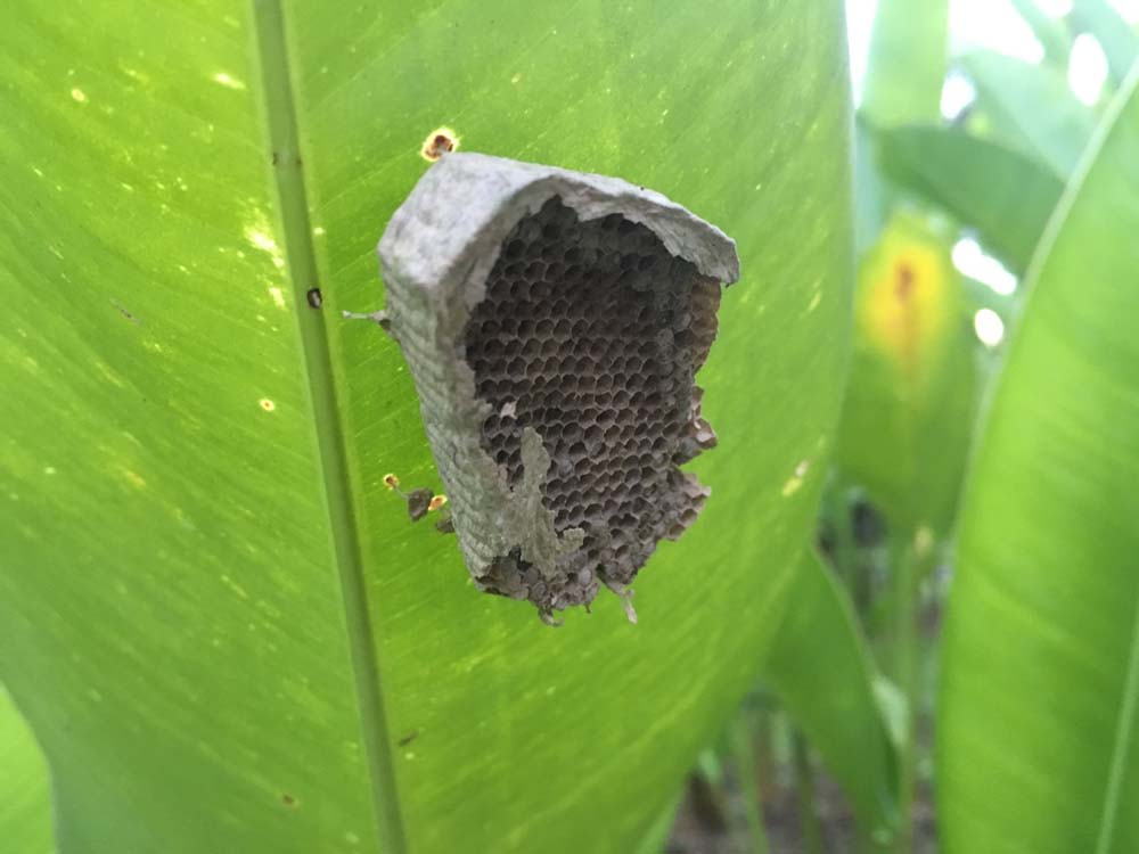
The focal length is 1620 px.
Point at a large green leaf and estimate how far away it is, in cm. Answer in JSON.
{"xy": [910, 379], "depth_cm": 113.2}
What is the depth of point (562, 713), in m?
0.772
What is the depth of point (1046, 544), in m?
0.795
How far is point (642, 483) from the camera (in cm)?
65.5
